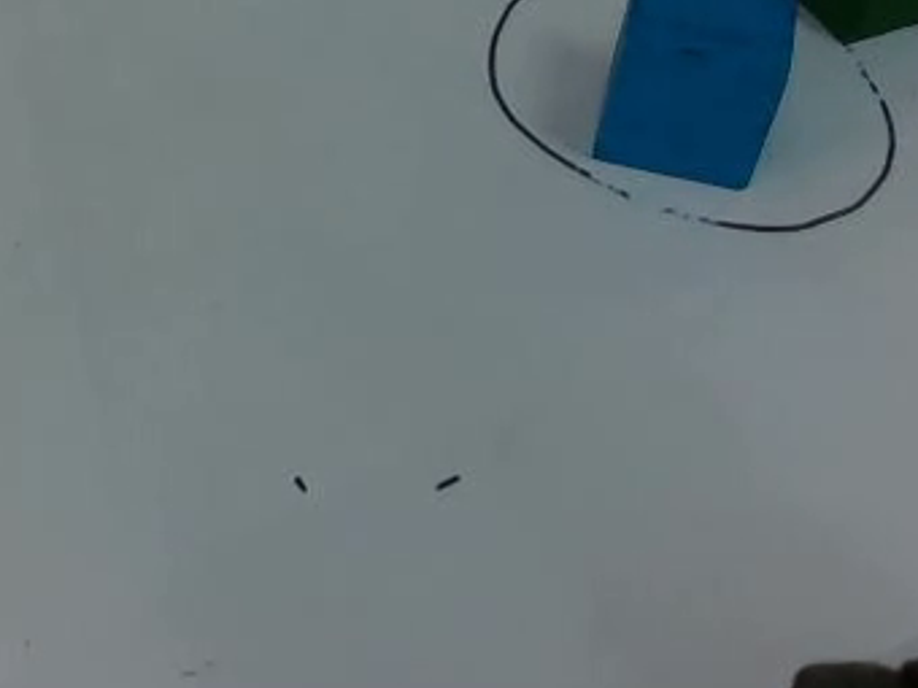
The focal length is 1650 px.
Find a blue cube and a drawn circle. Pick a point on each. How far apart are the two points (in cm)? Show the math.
Blue cube: at (708, 31), depth: about 49.9 cm
Drawn circle: at (827, 160), depth: about 54.1 cm
Offset across the image: about 6.1 cm
Depth offset = 54.1 - 49.9 = 4.2 cm
Distance = sqrt(offset across the image^2 + depth offset^2) = sqrt(6.1^2 + 4.2^2) = 7.4 cm
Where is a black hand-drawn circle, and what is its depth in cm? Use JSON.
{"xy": [546, 147], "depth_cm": 54.2}
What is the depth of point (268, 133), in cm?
54.1
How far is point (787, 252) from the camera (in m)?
0.515
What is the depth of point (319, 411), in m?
0.469
